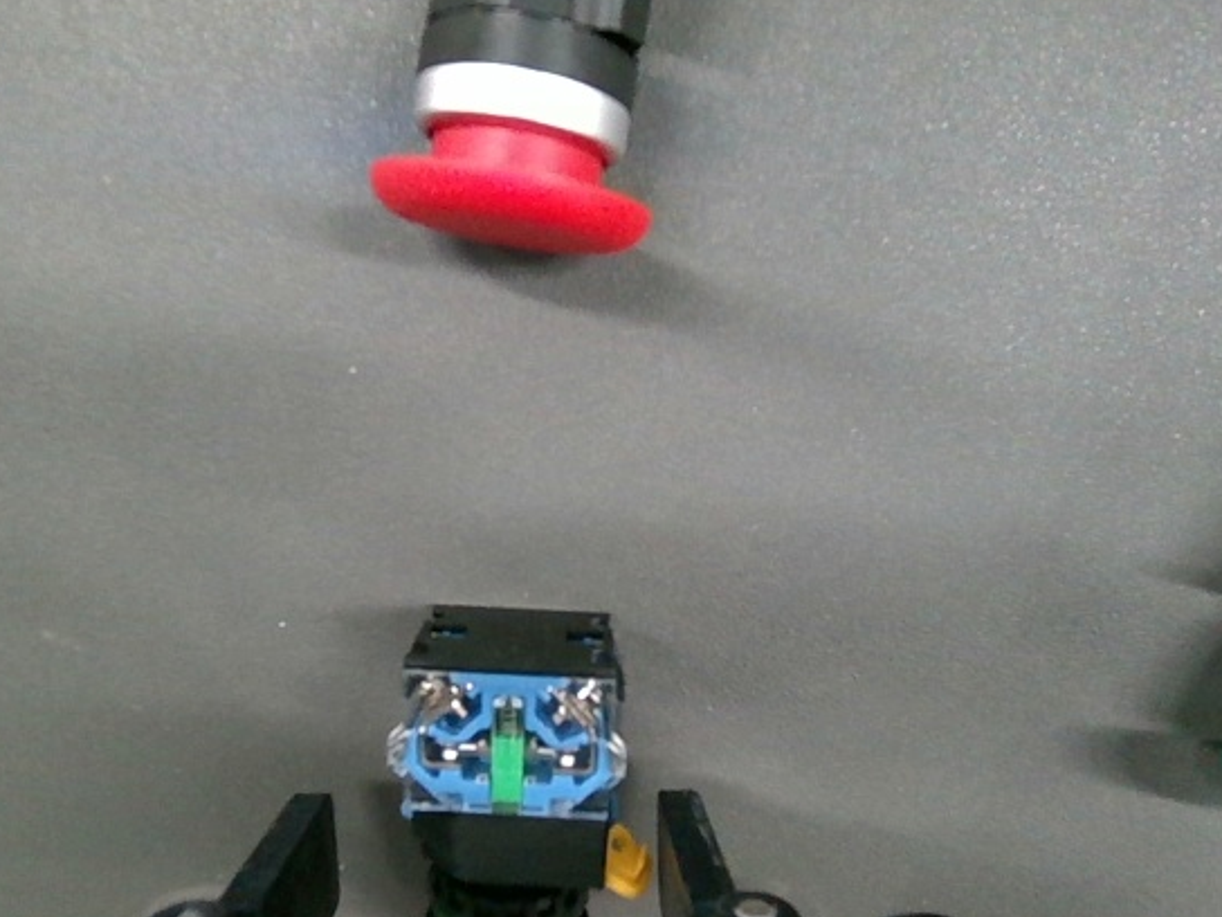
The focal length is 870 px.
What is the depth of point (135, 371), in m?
0.148
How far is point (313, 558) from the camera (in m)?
0.156
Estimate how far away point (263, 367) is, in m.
0.147
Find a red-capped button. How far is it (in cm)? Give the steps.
Location: (497, 183)
Endpoints: (385, 158), (648, 210)
Span in pixels = √((648 - 385)² + (210 - 158)²) = 268 px
Actual span ≈ 3.5 cm
Distance = focal length · actual span / span in pixels = 870 · 3.5 / 268 = 11.4 cm
